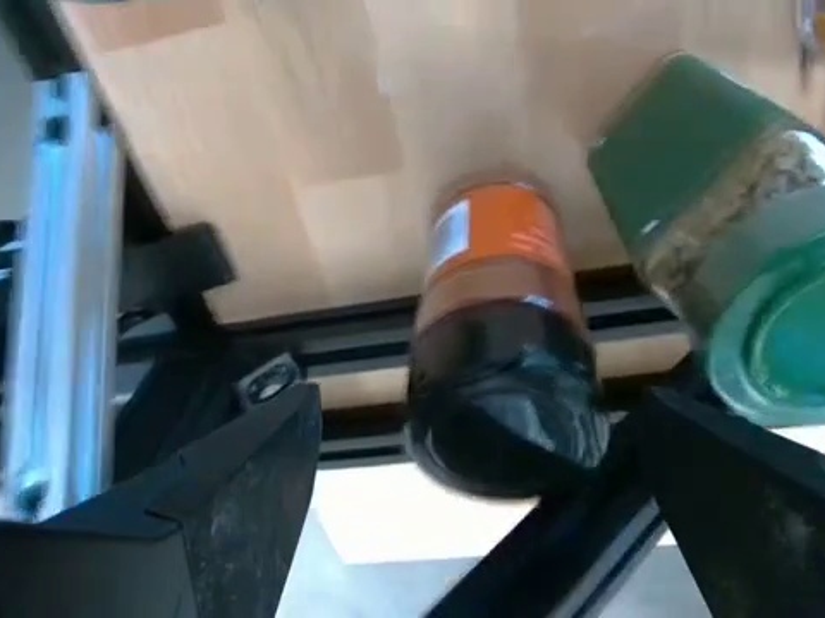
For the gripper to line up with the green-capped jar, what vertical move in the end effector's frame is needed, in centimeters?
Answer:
2.9 cm up
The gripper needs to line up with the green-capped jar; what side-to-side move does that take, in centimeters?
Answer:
5.8 cm right
